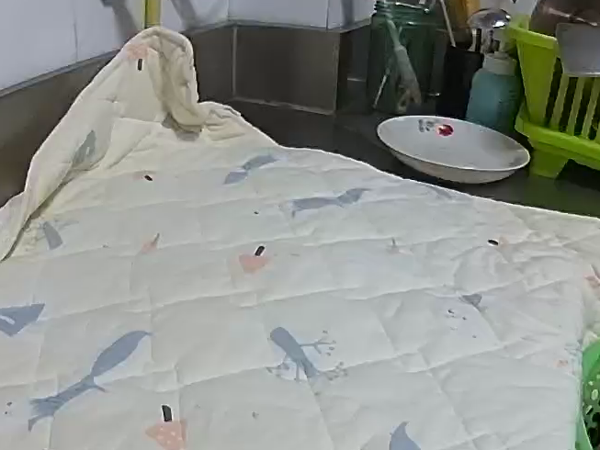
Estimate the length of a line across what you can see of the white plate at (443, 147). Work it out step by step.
Real size ≈ 17.8 cm
Opposite edges: (377, 131), (522, 167)
Size in pixels = √((522 − 377)² + (167 − 131)²) = 149 px
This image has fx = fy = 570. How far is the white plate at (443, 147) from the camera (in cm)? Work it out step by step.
Depth = focal length × real size ÷ size in pixels = 570 × 17.8 ÷ 149 = 68.1 cm
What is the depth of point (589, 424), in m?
0.488
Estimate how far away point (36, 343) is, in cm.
34.6
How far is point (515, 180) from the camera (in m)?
0.641
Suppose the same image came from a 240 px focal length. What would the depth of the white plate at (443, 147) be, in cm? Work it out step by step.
Depth = focal length × real size ÷ size in pixels = 240 × 17.8 ÷ 149 = 28.7 cm
